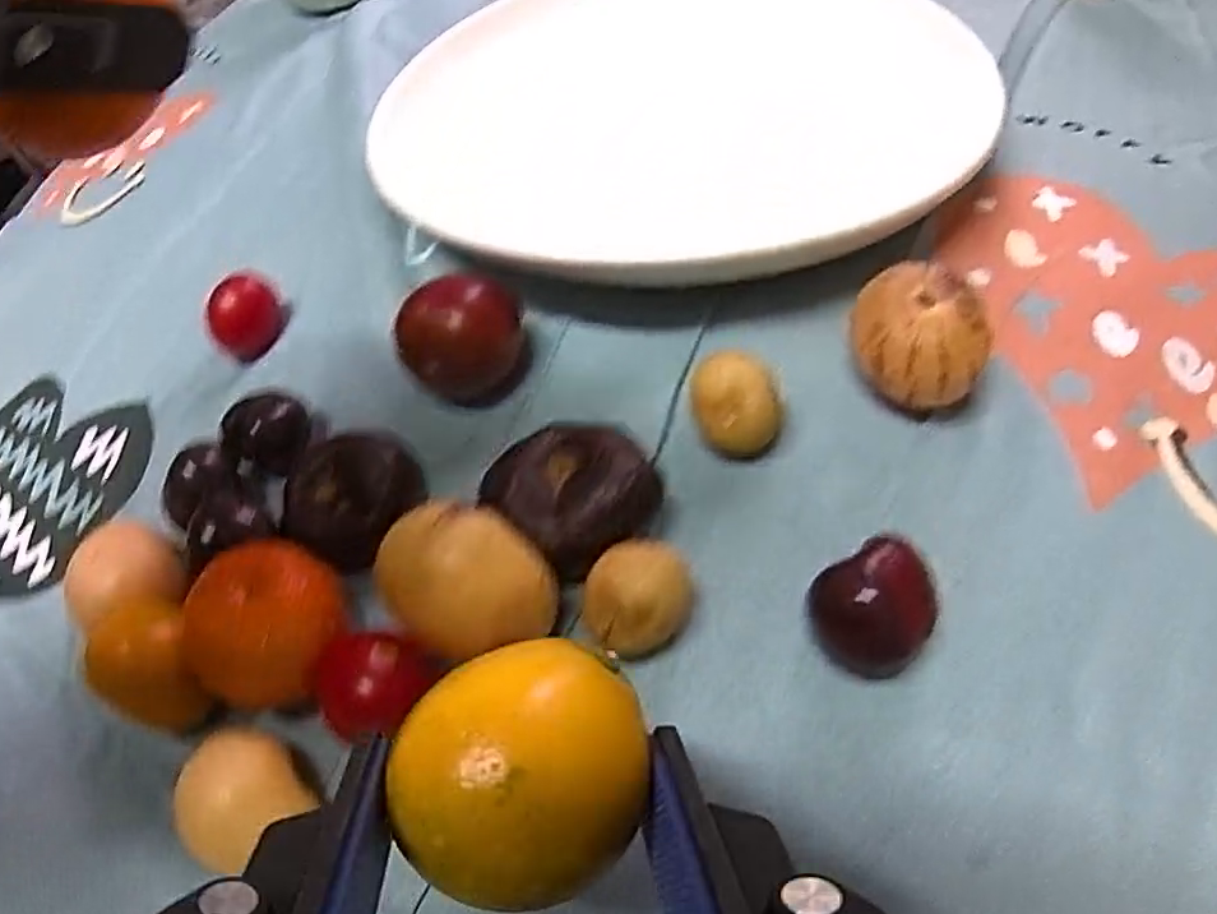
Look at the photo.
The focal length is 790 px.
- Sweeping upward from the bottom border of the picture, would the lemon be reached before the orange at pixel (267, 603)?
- yes
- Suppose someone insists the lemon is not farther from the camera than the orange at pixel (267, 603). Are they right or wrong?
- right
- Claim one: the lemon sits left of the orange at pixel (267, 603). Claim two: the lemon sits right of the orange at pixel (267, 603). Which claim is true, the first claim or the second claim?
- the second claim
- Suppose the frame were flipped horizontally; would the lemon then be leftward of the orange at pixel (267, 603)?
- yes
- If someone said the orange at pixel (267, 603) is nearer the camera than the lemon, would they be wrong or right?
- wrong
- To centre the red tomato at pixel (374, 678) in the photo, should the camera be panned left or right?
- left
